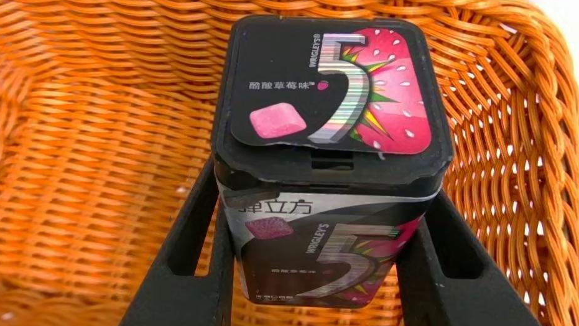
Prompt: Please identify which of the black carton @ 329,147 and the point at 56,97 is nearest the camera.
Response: black carton @ 329,147

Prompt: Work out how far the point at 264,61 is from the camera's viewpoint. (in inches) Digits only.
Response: 3.6

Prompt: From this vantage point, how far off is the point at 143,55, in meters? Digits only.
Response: 0.209

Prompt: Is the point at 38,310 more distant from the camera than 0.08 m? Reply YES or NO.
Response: YES

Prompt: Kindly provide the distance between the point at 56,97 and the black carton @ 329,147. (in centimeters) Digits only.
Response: 20.6

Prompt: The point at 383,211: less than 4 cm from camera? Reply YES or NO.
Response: NO

